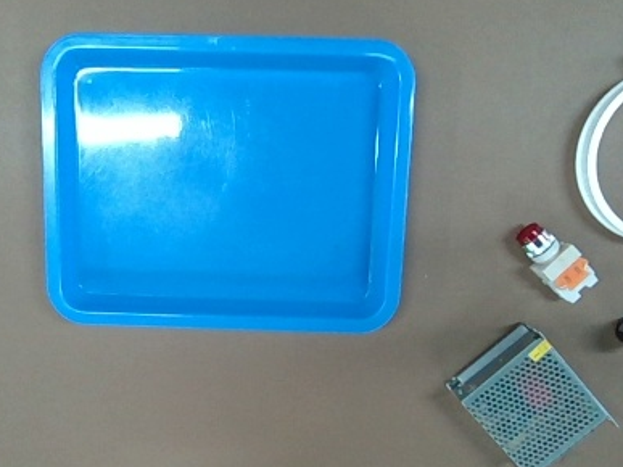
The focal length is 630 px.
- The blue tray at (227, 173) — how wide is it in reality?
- Approximately 33.3 centimetres.
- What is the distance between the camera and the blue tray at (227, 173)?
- Approximately 59.5 centimetres.
